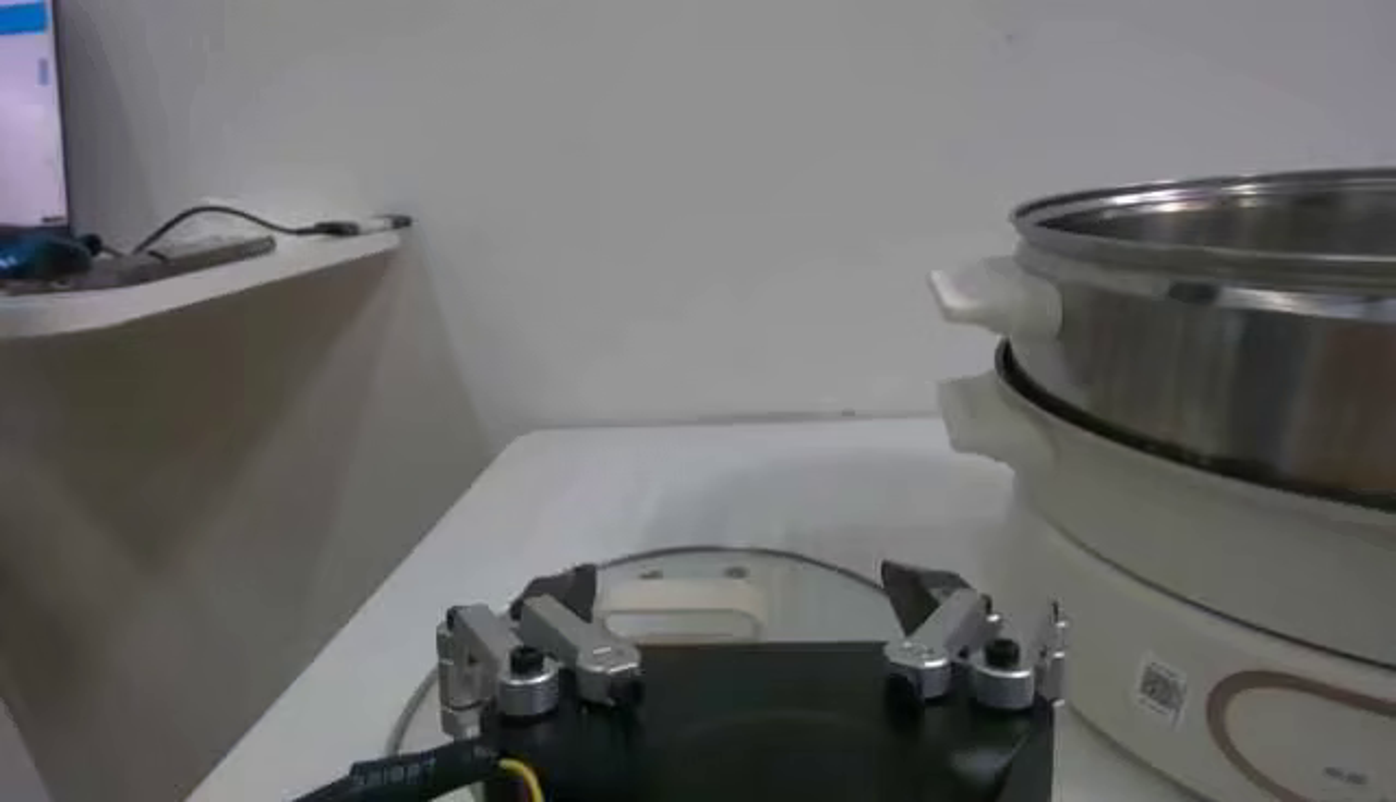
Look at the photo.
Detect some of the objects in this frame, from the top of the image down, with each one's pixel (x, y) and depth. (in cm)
- stainless steel steamer pot: [1244, 327]; 21.9 cm
- white electric cooker: [1237, 639]; 25.5 cm

